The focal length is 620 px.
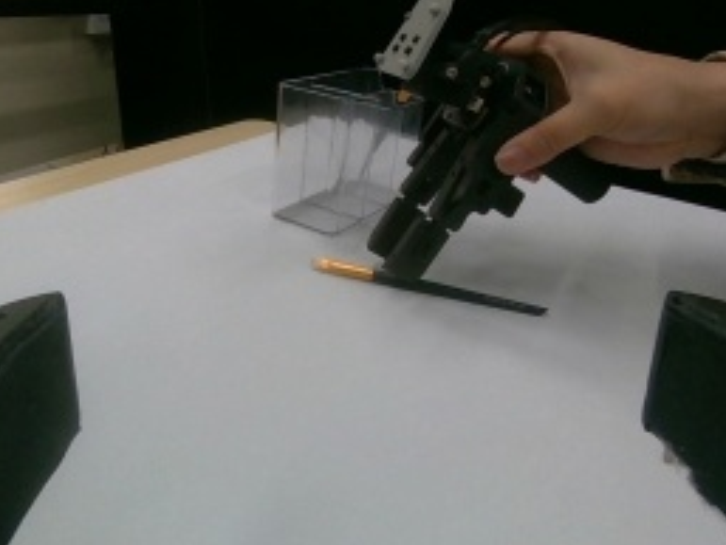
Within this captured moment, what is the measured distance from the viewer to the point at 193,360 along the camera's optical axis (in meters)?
0.296

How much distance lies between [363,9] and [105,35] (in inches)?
38.33

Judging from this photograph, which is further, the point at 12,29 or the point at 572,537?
the point at 12,29

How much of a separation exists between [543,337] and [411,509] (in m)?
0.162

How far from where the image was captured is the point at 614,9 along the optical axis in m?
0.907

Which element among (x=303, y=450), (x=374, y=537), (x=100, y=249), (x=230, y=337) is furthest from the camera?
(x=100, y=249)

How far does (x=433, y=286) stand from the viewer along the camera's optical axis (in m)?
0.391

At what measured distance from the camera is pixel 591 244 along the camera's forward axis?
0.492m

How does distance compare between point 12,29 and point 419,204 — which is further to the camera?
point 12,29

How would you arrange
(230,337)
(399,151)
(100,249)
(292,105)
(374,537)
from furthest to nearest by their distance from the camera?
(399,151) > (292,105) > (100,249) > (230,337) > (374,537)

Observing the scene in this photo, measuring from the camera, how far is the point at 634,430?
11.71 inches

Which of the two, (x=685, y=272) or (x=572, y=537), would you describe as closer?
(x=572, y=537)

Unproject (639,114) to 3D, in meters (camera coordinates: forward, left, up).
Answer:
(0.328, -0.139, 0.080)

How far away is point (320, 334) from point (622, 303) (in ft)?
0.668

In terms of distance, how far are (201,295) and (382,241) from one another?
12.1cm

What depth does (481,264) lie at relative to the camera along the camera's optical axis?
43.9 cm

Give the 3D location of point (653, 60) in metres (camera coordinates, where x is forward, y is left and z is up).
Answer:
(0.334, -0.149, 0.110)

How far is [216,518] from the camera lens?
0.706 feet

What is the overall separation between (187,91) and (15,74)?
1.522ft

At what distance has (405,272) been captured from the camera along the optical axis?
0.384 m

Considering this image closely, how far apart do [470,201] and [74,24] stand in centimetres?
168.5

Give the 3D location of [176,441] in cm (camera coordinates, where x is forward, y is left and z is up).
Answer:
(24.6, 7.7, -7.0)

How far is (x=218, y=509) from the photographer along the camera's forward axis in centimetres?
21.9
